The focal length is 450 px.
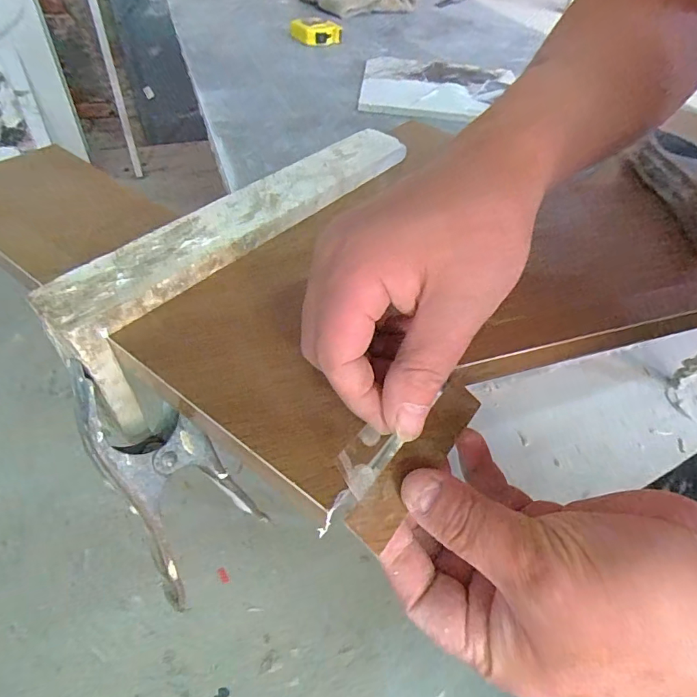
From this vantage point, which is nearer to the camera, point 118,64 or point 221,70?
point 221,70

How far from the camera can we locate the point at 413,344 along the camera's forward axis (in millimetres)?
184

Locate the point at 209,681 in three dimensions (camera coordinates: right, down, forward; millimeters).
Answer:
(-239, 570, 774)

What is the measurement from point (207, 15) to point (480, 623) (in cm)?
88.1

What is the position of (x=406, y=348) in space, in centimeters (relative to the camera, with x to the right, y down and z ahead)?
(2.4, 0.0, 18.7)

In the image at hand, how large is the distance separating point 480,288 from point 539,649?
0.420 feet

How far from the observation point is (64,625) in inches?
31.35

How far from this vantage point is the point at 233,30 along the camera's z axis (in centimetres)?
67.7

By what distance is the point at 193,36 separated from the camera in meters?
0.64

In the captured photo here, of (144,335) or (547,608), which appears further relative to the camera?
(144,335)

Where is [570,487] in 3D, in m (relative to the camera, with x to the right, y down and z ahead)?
(0.522, 0.326, 1.064)

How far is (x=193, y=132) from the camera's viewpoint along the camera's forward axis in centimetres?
238.9

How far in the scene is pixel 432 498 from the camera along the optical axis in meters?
0.18

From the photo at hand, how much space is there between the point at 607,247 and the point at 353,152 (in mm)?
210

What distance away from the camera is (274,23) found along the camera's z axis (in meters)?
0.72

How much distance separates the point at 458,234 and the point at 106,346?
0.613 feet

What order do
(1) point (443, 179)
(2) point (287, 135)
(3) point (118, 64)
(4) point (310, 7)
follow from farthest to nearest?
(3) point (118, 64)
(4) point (310, 7)
(2) point (287, 135)
(1) point (443, 179)

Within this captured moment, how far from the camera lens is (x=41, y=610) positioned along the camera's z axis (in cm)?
80.1

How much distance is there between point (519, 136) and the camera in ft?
0.61

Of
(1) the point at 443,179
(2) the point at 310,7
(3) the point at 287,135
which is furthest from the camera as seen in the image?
(2) the point at 310,7

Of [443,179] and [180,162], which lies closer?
[443,179]

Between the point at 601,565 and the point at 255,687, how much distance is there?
843 mm

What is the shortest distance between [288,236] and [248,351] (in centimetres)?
10.6
